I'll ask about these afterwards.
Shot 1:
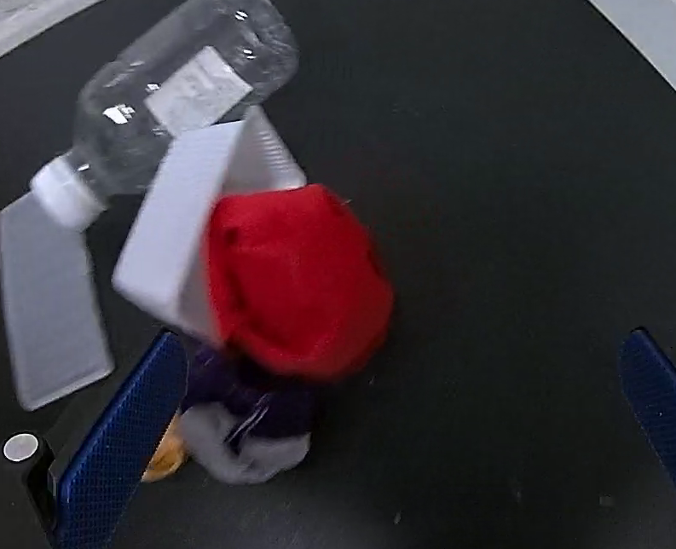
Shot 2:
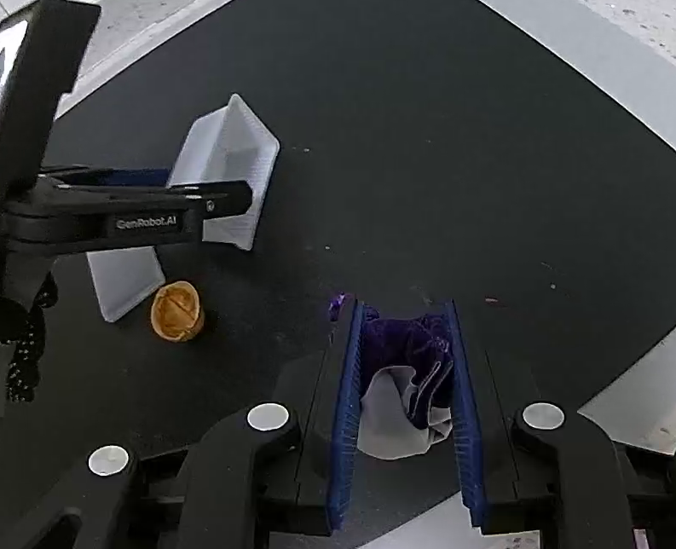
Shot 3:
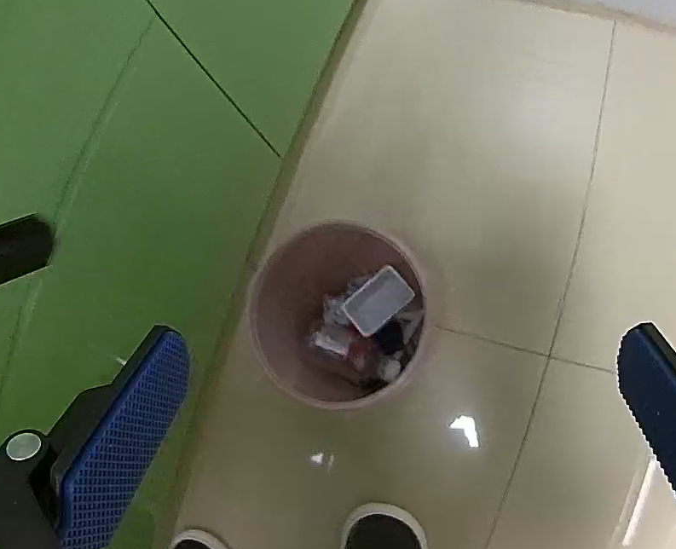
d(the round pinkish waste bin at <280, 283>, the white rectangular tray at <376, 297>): 13.2 cm
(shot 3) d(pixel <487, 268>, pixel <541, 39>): 41.1 cm
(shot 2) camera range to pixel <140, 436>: 27.1 cm
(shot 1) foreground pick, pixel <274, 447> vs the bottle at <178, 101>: pixel <274, 447>
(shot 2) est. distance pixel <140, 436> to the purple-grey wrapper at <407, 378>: 20.4 cm
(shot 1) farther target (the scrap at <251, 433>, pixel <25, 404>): pixel <25, 404>
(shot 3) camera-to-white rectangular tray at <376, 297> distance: 69.1 cm
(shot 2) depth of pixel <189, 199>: 21.7 cm
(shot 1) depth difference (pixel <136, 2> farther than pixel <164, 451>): 12.2 cm
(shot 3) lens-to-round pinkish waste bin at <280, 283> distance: 64.2 cm
